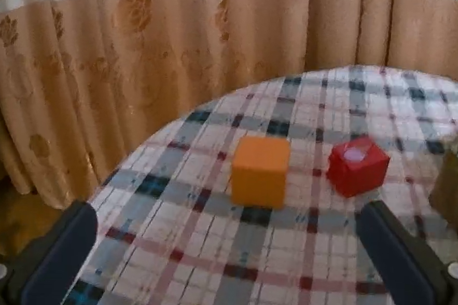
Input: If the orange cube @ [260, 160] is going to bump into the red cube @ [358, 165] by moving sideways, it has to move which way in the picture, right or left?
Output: right
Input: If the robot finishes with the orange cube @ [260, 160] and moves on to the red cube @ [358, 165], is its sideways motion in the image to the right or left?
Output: right
